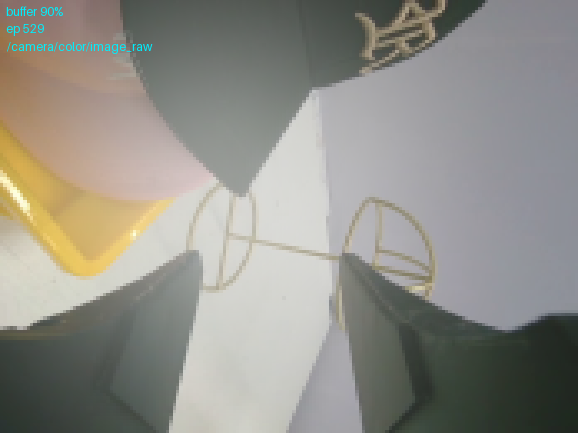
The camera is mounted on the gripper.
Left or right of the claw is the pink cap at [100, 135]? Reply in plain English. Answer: To line up with the pink cap at [100, 135], the gripper must shift left.
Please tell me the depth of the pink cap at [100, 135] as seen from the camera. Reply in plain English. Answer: In this image, the depth of the pink cap at [100, 135] is roughly 216 mm.
